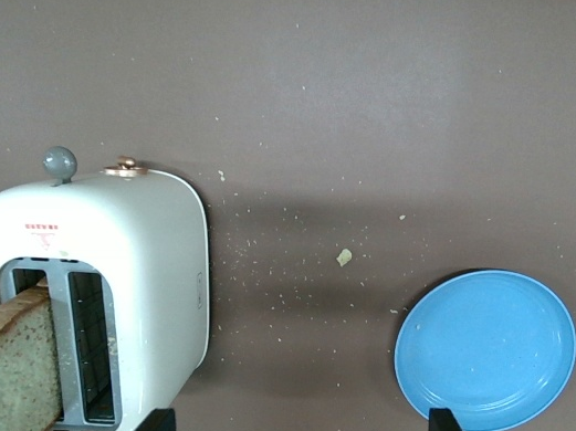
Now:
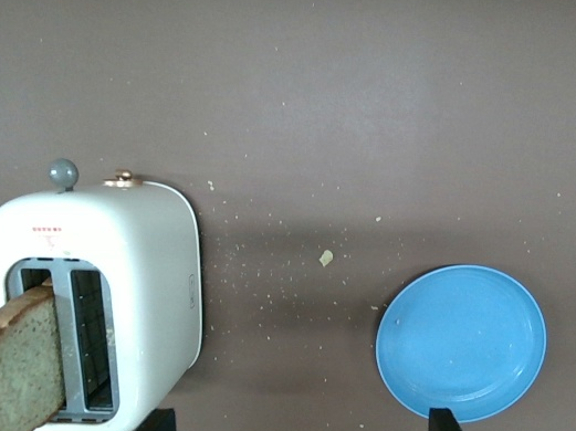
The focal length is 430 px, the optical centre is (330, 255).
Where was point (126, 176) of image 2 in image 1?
[129, 164]
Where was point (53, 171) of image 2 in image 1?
[49, 159]
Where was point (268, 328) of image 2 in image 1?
[279, 330]
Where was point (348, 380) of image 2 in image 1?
[363, 386]
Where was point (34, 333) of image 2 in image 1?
[28, 341]
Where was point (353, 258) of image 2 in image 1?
[373, 258]
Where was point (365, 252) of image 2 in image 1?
[386, 252]
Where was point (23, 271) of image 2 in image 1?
[15, 271]
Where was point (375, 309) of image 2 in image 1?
[394, 313]
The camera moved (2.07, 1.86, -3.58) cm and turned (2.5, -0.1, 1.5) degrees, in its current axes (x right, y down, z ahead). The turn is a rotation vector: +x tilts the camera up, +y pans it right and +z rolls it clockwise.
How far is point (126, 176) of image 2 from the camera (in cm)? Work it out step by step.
Same point in image 1: (129, 164)
Lens distortion: small
Without the rotation = (129, 164) rotated by (-2.5, 0.1, -1.5) degrees = (129, 189)
Shift in y = 189 - 176 = 13 px
Pixels from centre = 189 - 255 = -66 px
Depth = (focal length * move down - pixels from centre * move ahead) / shift = (430 * 1.86 - (-66) * (-3.58)) / 13 = (799.8 - 236.28) / 13 = 563.52 / 13 = 43.3 cm
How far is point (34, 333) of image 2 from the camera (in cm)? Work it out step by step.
Same point in image 1: (28, 341)
Lens distortion: small
Without the rotation = (28, 341) rotated by (-2.5, 0.1, -1.5) degrees = (29, 369)
Shift in y = 369 - 333 = 36 px
Pixels from centre = 369 - 255 = 114 px
Depth = (focal length * move down - pixels from centre * move ahead) / shift = (430 * 1.86 - 114 * (-3.58)) / 36 = (799.8 - (-408.12)) / 36 = 1207.92 / 36 = 33.6 cm
